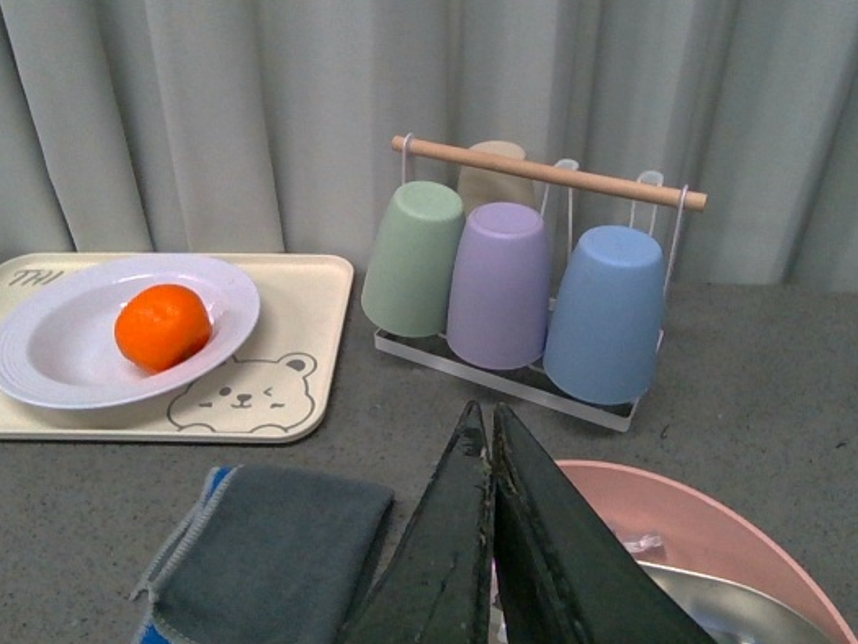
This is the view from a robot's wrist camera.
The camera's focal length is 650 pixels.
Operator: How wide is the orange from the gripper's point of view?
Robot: roughly 3.0 inches
